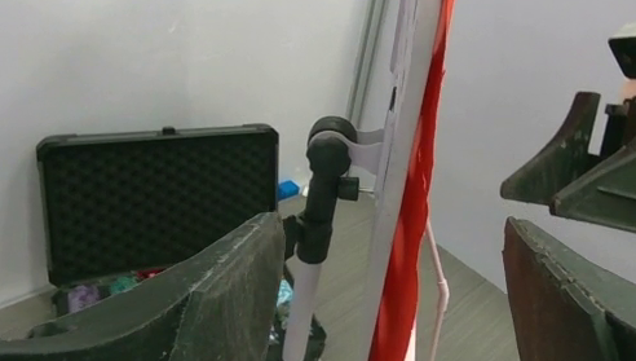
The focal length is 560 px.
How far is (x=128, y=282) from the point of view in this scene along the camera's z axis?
2.801ft

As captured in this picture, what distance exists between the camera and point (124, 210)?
0.873m

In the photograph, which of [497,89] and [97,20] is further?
[497,89]

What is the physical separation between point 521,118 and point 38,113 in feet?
2.448

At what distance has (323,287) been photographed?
98.8 cm

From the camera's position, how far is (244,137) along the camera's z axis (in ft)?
2.965

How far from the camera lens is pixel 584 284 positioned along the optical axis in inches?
3.38

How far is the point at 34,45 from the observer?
0.743 m

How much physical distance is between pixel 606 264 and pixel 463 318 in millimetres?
268

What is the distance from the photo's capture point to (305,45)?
1051mm

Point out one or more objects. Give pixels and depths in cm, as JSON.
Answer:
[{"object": "open black case", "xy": [157, 196], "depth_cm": 88.8}]

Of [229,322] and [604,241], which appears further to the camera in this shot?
[604,241]

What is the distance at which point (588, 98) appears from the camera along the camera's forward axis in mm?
430

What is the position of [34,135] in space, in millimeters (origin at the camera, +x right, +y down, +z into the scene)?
(-373, -62, 802)

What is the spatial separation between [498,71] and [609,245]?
0.360m

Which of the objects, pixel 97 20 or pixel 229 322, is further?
pixel 97 20

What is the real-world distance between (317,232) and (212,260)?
0.307 m

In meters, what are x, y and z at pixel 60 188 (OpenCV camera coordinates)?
(-0.349, 0.009, 0.825)
